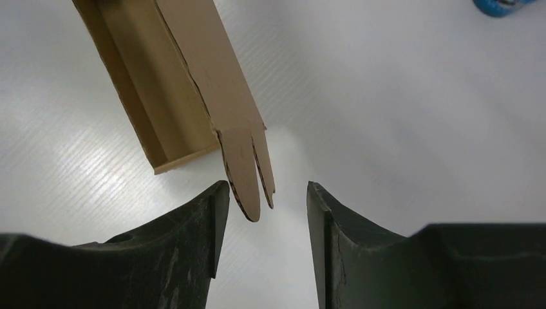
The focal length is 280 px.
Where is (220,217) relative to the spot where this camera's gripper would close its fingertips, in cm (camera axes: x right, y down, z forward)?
(-2.1, 1.2, -1.9)

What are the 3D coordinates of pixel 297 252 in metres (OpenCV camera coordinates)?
(0.019, 0.097, 0.273)

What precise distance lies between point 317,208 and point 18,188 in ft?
0.883

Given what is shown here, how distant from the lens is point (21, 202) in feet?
0.774

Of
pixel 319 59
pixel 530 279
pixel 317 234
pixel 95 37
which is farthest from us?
pixel 319 59

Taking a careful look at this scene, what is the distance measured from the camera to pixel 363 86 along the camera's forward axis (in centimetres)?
27.4

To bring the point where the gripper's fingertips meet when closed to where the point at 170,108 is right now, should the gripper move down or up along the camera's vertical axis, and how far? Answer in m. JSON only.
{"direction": "up", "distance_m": 0.059}

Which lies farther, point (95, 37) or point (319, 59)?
point (319, 59)

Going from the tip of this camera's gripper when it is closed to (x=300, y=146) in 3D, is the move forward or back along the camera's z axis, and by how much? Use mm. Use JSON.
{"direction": "forward", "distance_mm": 118}

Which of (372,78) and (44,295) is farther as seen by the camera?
(372,78)

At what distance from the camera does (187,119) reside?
0.824 feet

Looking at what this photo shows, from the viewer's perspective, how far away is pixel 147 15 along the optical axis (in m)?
0.239

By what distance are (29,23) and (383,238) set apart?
1.023 feet

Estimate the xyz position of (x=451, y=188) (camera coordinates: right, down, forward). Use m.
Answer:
(0.183, 0.038, 0.293)

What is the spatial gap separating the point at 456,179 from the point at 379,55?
154 millimetres

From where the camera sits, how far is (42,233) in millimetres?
239

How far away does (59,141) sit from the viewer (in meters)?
0.238

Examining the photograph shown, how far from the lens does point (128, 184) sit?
248 mm

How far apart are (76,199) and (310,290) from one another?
233 mm

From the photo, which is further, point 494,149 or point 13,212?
point 494,149

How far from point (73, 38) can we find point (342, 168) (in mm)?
267

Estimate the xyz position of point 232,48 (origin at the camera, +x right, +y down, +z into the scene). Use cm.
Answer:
(-4.1, -9.3, 24.9)

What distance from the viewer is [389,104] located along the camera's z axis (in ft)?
0.915

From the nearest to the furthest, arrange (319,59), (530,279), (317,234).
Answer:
(530,279), (317,234), (319,59)

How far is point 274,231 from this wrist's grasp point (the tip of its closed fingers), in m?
0.133

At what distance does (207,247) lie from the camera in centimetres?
10.6

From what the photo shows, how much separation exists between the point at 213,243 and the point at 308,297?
0.202 meters
